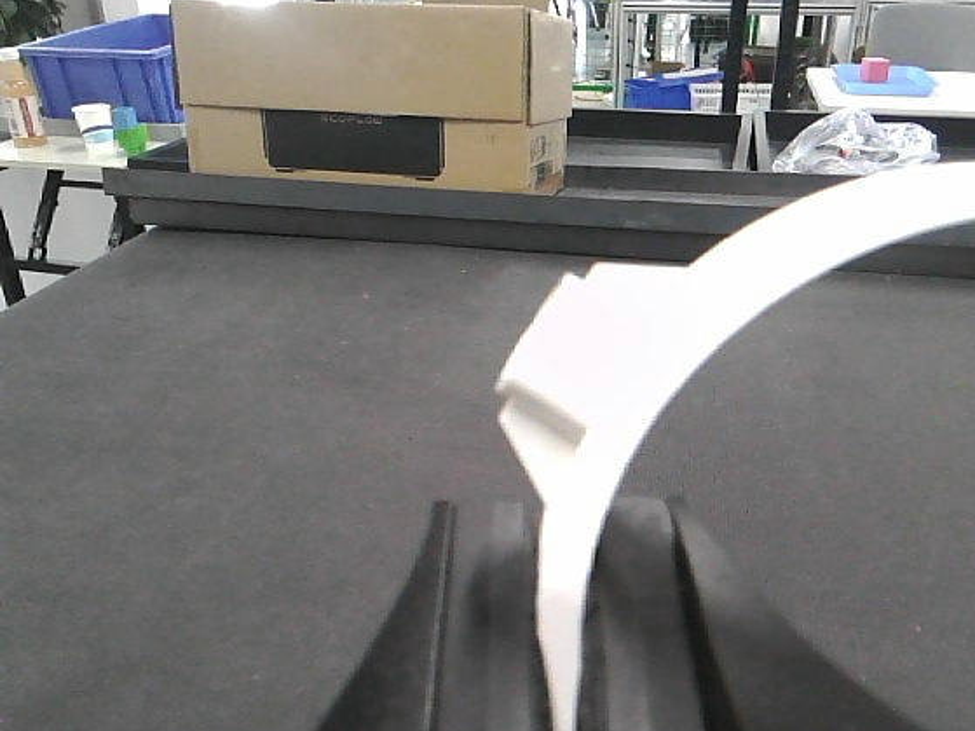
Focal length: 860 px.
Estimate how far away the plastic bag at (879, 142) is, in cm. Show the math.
Real size ≈ 26.4 cm
Opposite edges: (790, 142), (935, 142)
Size in the image = 935 - 790 = 145 px
Depth = focal length * real size / size in the image = 860 * 26.4 / 145 = 156.6 cm
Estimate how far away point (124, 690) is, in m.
0.491
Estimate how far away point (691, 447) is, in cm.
70.0
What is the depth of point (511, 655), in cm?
8.4
